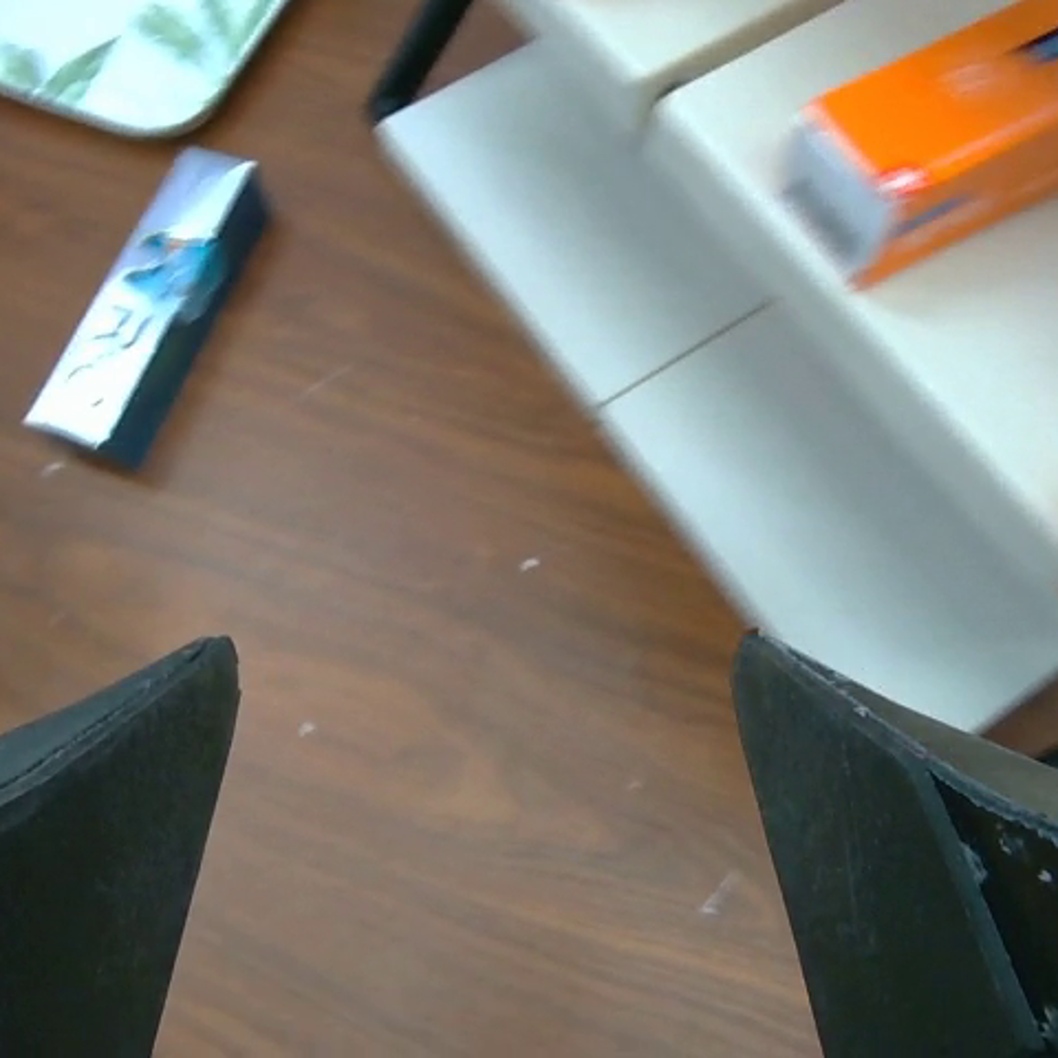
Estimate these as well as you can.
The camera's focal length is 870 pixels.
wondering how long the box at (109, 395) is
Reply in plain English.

It comes to about 188 millimeters.

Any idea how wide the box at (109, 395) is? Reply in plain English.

That'd be about 60 millimeters.

